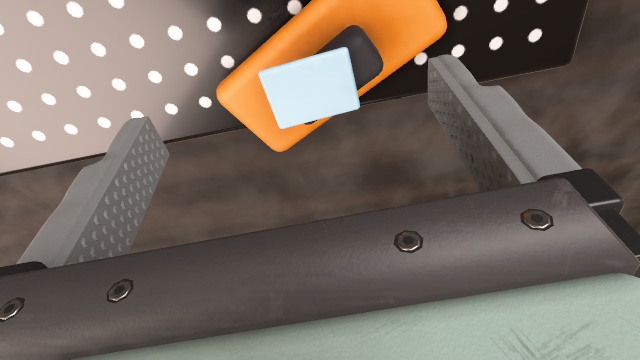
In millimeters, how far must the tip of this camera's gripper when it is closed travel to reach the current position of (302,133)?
84

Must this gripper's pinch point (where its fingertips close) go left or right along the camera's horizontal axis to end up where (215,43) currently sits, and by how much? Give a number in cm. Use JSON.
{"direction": "left", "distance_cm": 4.8}

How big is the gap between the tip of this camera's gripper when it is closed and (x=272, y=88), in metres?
0.038

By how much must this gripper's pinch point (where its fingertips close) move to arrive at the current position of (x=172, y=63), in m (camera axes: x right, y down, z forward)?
(-0.075, -0.040, 0.068)

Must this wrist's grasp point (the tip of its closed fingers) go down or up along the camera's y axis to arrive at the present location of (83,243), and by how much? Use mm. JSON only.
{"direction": "down", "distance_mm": 46}

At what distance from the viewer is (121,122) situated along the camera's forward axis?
240 mm

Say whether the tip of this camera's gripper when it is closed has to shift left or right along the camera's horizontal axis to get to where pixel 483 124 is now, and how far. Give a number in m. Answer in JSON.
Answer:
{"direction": "right", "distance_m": 0.057}

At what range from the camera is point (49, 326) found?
0.061 meters

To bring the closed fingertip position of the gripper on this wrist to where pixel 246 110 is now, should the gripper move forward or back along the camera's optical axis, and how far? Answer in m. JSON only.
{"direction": "forward", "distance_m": 0.071}

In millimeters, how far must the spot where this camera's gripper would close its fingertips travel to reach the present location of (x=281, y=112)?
43

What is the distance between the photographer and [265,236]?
68 mm

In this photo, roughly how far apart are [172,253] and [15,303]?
29mm

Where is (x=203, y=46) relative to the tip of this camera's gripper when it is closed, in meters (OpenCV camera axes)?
(-0.055, -0.048, 0.062)

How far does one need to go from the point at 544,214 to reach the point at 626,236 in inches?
0.92

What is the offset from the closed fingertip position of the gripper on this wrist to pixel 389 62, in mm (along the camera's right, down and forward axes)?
(51, -37, 57)

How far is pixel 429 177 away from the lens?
30.4 cm

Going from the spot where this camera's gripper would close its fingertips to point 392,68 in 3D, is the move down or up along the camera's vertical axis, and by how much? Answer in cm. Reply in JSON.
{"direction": "up", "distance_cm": 3.5}

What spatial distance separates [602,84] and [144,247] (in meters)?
0.390

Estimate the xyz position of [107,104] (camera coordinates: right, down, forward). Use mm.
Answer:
(-134, -47, 231)

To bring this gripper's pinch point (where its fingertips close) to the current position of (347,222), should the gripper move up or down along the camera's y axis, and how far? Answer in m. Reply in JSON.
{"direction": "down", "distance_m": 0.036}
